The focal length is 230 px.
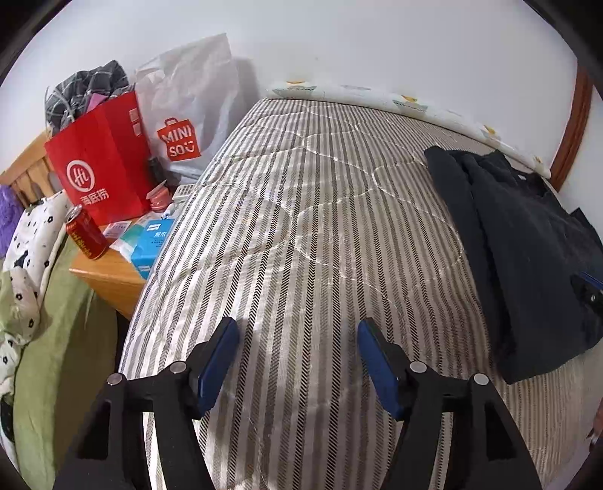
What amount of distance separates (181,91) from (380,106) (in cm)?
38.6

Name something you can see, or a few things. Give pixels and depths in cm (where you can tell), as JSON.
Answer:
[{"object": "red paper bag", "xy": [102, 166]}, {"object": "striped mattress", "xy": [302, 234], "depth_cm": 16.7}, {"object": "white shopping bag", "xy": [189, 113], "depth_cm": 32.9}, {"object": "long patterned pillow", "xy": [396, 104], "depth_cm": 36.1}, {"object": "red can", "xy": [86, 238]}, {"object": "small wooden table", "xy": [109, 275], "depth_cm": 32.8}]

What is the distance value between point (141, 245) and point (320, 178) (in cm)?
28.2

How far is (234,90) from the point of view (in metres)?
0.357

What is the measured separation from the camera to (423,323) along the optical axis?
0.409 ft

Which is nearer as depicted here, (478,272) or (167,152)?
(478,272)

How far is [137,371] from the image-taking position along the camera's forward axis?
0.102m

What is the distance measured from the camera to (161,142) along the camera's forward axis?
371 millimetres

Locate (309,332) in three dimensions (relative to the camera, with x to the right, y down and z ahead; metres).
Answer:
(0.007, 0.040, 0.123)

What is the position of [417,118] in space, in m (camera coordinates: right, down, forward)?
(0.261, -0.308, 0.379)

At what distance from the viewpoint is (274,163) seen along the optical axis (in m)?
0.227

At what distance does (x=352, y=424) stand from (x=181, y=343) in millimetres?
104

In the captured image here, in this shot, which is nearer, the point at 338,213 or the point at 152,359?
the point at 152,359

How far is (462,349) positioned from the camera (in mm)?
112

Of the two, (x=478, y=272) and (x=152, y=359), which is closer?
(x=152, y=359)

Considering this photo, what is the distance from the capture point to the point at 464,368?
105 mm

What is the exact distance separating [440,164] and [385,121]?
19.2 cm

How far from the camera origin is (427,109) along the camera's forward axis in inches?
14.07
